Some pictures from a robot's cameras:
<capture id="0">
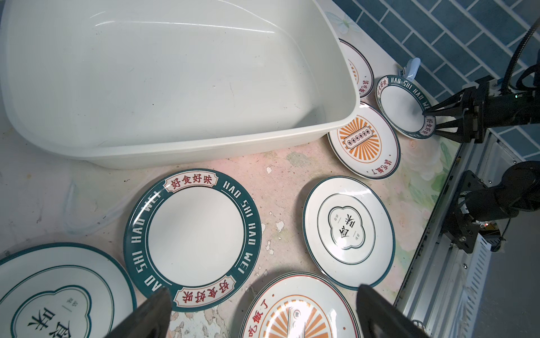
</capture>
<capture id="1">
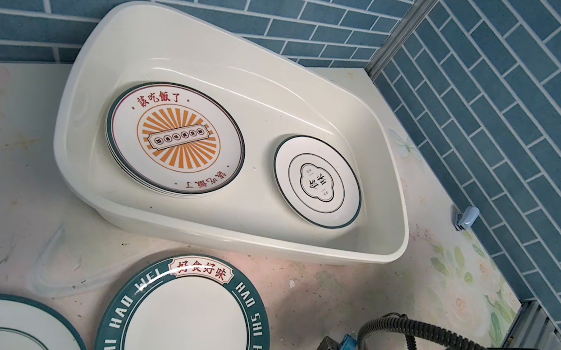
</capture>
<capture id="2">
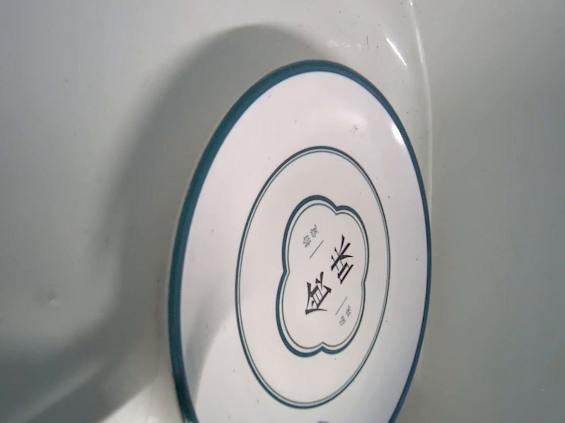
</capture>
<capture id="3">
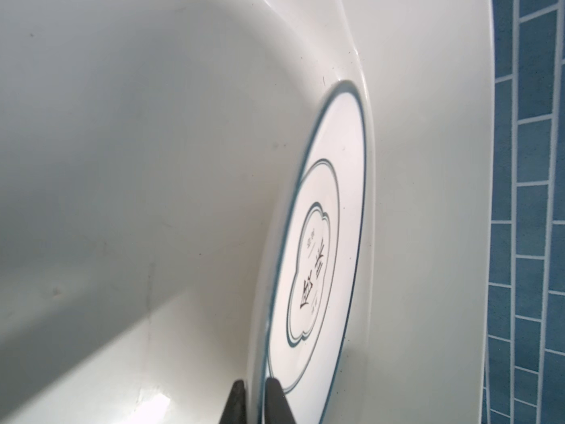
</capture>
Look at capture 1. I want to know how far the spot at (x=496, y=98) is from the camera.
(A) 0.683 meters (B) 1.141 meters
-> A
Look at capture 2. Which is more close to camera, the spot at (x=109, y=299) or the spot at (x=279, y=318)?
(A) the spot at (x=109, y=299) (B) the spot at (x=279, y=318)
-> A
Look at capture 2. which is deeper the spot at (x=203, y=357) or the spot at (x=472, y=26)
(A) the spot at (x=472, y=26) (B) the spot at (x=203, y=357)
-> A
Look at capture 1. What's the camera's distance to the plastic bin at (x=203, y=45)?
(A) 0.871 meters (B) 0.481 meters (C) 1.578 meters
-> B
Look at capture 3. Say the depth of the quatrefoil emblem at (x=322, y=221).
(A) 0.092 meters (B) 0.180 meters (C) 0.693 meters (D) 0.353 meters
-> B
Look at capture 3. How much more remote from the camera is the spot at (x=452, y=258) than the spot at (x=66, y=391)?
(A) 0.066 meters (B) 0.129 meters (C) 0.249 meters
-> B
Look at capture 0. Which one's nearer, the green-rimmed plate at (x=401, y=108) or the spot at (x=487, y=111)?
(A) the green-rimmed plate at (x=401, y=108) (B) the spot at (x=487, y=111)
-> B
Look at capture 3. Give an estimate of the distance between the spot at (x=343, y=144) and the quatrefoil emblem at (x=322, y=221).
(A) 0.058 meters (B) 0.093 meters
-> A
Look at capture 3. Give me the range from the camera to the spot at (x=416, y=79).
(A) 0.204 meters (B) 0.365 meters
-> A
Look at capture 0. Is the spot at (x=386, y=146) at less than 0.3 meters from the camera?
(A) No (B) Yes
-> A
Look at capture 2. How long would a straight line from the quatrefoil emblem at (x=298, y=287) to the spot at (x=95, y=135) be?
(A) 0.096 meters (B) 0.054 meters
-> A
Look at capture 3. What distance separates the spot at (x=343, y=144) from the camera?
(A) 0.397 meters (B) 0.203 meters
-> B
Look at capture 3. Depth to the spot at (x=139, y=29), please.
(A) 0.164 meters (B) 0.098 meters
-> B
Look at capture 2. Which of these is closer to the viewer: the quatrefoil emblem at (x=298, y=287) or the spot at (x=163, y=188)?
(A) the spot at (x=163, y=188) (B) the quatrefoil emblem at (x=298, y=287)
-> A
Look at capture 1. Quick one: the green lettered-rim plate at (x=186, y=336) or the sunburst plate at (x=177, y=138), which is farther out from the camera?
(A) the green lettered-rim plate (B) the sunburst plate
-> B
